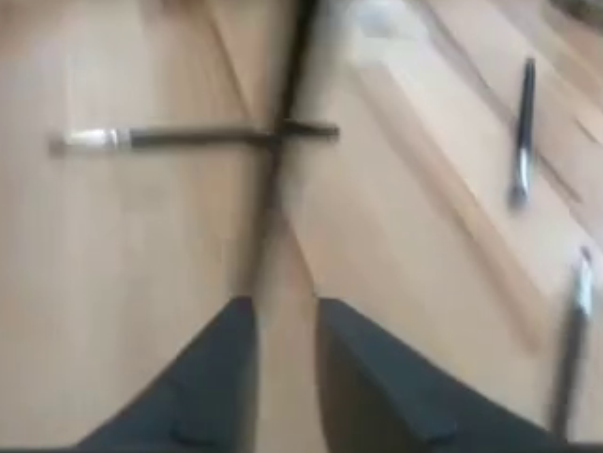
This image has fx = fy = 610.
Work out how far pixel 171,175 is from the camera's viewpoint. Answer in cm. A rough figure will do.
Answer: 27
Which one is more distant from the lens: pixel 568,418 or pixel 79,192?
Answer: pixel 79,192
Which is farther out, pixel 185,237 or pixel 575,218?
Answer: pixel 575,218
Give me the range from the camera to pixel 342,228. Answer in cm. A rough figure will do.
Answer: 27
Camera-to-pixel 106,203 range? Answer in cm. A rough figure will do.
Answer: 26
